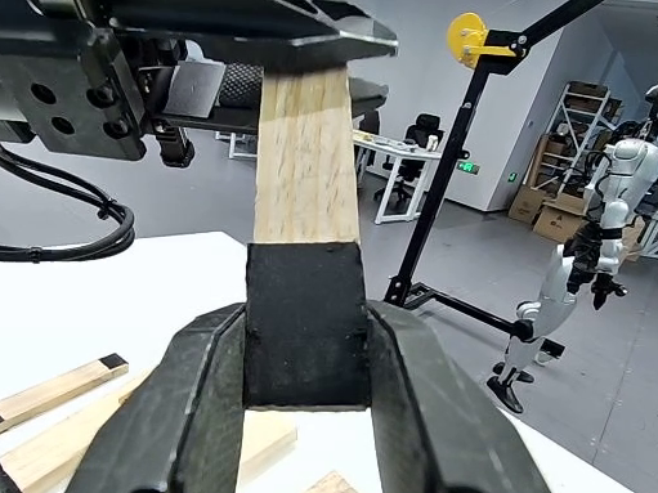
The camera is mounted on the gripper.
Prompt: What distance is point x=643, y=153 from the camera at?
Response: about 52.1 inches

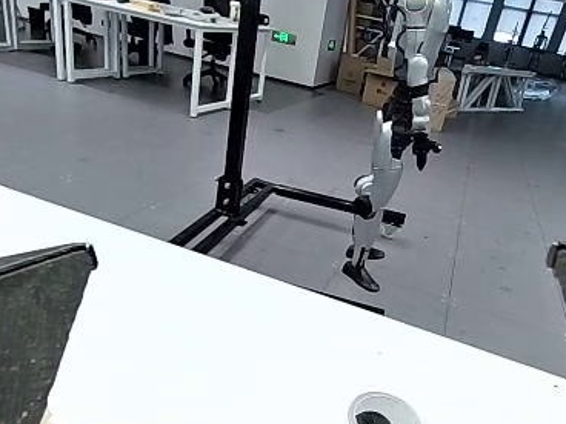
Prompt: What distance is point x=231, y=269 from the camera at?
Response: about 20.4 inches

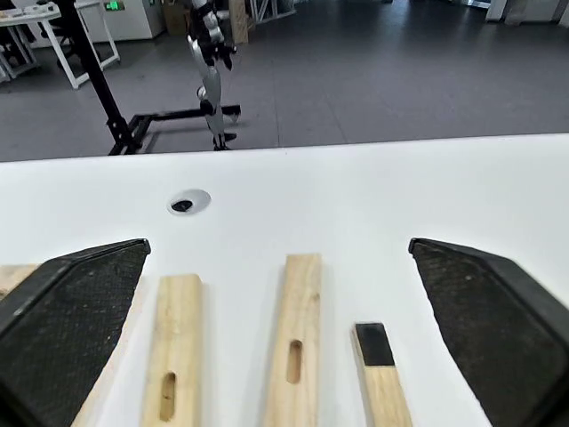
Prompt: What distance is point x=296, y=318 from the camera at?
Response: about 9.0 inches

